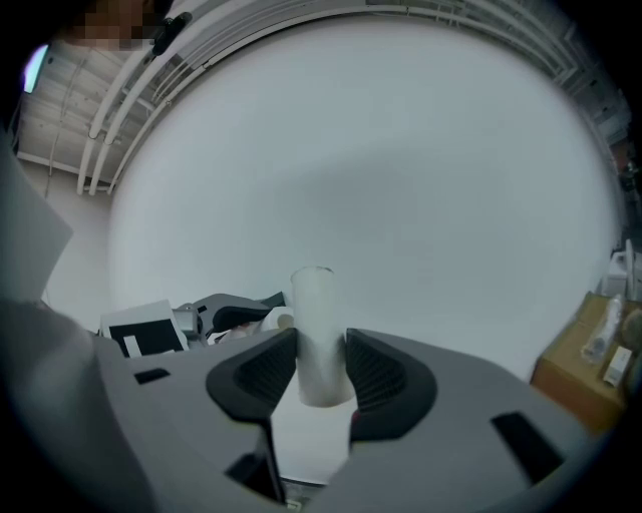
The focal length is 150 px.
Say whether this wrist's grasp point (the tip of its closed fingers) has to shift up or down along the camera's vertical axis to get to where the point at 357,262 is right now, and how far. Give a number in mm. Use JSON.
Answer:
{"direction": "up", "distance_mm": 35}

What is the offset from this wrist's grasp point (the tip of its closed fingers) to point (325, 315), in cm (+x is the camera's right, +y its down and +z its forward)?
(1.0, -0.5, 0.3)

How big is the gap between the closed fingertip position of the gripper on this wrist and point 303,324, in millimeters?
7

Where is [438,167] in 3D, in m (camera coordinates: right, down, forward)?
(0.248, -0.178, 0.246)

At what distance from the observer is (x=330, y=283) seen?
4.72 inches

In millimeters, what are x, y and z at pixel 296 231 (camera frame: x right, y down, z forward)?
(-50, -41, 302)

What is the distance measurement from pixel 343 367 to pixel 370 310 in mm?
188

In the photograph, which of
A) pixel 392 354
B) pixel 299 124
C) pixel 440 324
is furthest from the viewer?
pixel 299 124

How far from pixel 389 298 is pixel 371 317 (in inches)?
1.98

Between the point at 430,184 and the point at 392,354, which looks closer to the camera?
the point at 392,354

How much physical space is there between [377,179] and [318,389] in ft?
1.07

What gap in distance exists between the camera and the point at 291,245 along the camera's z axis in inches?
11.94

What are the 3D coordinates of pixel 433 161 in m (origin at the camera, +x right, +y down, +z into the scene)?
(0.239, -0.192, 0.248)

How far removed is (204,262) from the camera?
0.35 metres

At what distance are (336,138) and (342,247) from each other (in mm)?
246

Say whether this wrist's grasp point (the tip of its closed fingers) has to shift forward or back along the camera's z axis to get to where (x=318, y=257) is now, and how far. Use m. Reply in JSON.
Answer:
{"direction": "forward", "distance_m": 0.185}

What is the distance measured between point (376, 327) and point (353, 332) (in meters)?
0.21

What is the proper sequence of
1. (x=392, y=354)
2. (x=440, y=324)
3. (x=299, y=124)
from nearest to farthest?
(x=392, y=354)
(x=440, y=324)
(x=299, y=124)

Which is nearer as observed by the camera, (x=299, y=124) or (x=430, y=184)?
(x=430, y=184)

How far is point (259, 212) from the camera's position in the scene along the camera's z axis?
0.32 metres

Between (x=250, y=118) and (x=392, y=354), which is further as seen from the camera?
(x=250, y=118)

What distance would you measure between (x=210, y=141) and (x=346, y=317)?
669 millimetres

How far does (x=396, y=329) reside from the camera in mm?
258

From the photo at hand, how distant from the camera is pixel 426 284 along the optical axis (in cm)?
25.0

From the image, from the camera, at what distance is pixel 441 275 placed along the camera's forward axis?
9.59 inches

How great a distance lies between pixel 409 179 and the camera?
259 millimetres

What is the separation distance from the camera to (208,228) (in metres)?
0.35
